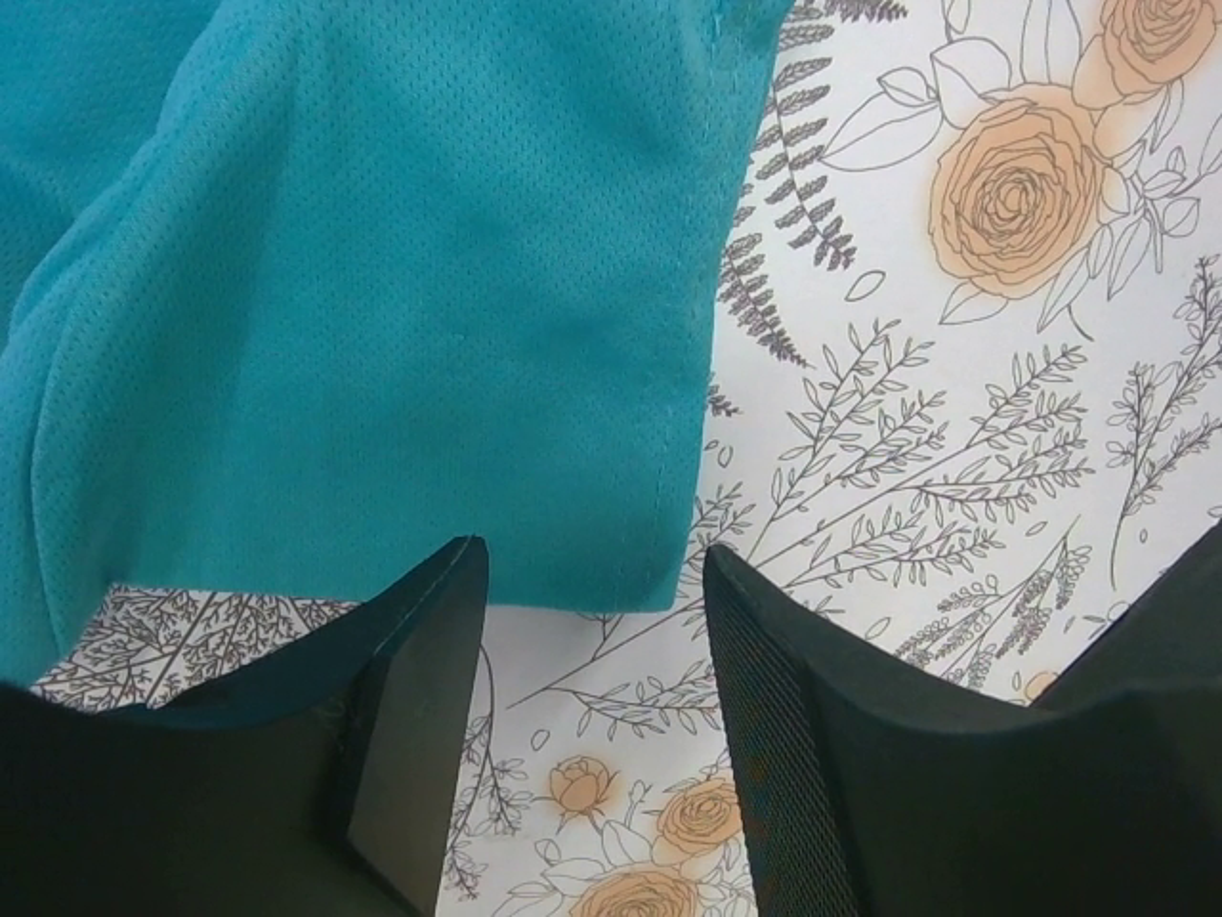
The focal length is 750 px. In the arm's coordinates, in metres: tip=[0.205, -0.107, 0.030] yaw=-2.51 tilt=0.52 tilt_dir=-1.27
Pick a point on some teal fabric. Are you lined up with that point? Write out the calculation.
Teal fabric: at (358, 266)
Spot straight below the gripper: (578, 523)
Gap right in the picture ≈ -0.040 m
Gap up in the picture ≈ 0.055 m
Picture right, in the arm's axes = (cos(yaw), sin(yaw)) = (cos(-2.51), sin(-2.51)) = (-0.807, -0.590)
Picture up, in the arm's axes = (-sin(yaw), cos(yaw)) = (0.590, -0.807)
Move = gap right · picture right + gap up · picture up = -0.040 · (-0.807, -0.590) + 0.055 · (0.590, -0.807) = (0.065, -0.021) m
New position = tip + move = (0.205, -0.107) + (0.065, -0.021) = (0.270, -0.128) m
Length of the move = √(0.065² + (-0.021)²) = 0.068 m
Lined up (within 0.02 m)? 0.068 ≥ 0.02, so no
